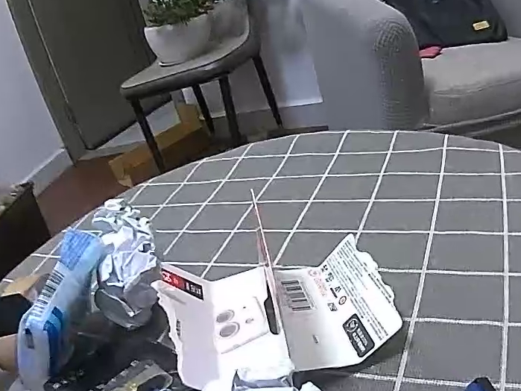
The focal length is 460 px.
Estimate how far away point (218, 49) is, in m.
1.324
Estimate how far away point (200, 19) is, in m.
1.287
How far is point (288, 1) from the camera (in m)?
1.460
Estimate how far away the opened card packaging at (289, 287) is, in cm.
20.5
